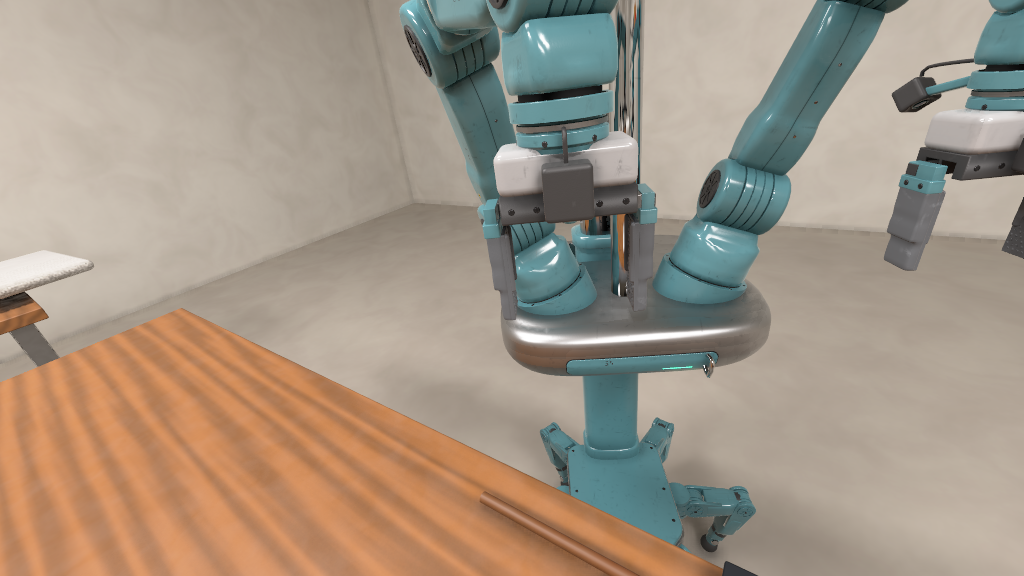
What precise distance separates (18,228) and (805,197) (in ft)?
19.111

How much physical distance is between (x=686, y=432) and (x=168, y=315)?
1.914 metres

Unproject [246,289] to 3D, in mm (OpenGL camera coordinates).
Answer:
(-2351, -13, -3565)

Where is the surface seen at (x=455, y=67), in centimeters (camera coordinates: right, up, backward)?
(-6.5, 25.5, -46.5)

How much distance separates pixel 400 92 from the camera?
5027 mm

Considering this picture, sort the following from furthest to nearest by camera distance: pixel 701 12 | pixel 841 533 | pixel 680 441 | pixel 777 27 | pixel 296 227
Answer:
pixel 296 227 → pixel 701 12 → pixel 777 27 → pixel 680 441 → pixel 841 533

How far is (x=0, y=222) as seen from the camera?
2.762 m

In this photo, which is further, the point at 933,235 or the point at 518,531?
the point at 933,235

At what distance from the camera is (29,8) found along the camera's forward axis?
2.720 meters

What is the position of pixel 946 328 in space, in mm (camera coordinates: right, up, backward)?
(2134, -199, -1977)

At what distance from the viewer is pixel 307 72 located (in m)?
4.273

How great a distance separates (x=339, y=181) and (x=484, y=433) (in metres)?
4.059

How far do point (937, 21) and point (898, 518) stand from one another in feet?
9.805

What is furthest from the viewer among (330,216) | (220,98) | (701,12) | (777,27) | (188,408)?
(330,216)

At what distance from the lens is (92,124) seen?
3045 millimetres

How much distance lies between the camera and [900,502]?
127.0cm

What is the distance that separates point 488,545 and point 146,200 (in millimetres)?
4286

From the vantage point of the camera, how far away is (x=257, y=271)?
3956 millimetres

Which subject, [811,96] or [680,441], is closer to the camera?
[811,96]

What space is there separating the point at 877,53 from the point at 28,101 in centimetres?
575.1

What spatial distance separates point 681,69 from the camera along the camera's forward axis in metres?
3.289

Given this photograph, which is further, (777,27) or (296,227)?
(296,227)

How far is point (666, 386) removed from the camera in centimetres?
185.4
